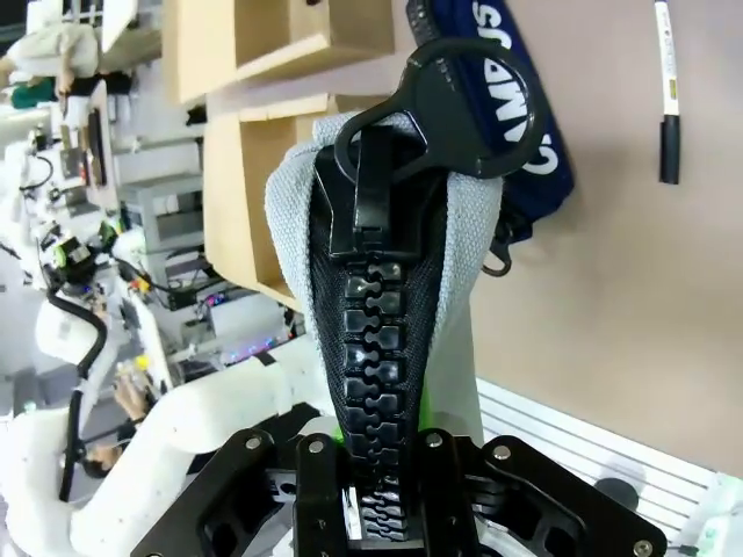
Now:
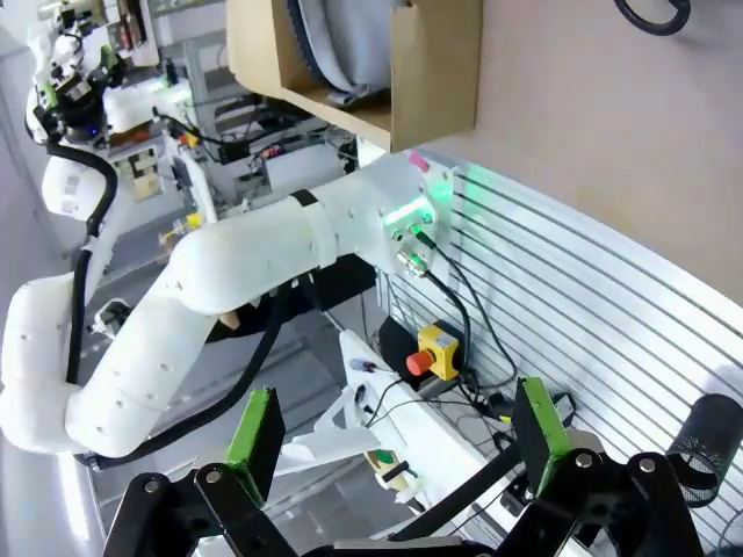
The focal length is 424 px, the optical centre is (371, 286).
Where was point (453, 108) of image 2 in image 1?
hidden
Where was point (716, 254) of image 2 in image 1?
[554, 388]
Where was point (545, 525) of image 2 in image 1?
on the gripper
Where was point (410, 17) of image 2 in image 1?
hidden
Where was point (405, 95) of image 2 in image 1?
hidden
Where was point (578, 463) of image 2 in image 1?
on the gripper
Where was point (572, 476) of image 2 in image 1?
on the gripper
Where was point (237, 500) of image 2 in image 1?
on the gripper
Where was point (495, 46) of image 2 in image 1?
hidden
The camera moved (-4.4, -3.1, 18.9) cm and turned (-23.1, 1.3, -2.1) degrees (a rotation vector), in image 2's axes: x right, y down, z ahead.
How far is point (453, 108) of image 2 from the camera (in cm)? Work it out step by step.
In image 1: hidden, so can't triangulate
Estimated depth ≈ 27.1 cm
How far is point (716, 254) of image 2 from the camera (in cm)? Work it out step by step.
In image 1: (554, 388)
Lens distortion: too large to triangulate
Estimated depth ≈ 19.6 cm
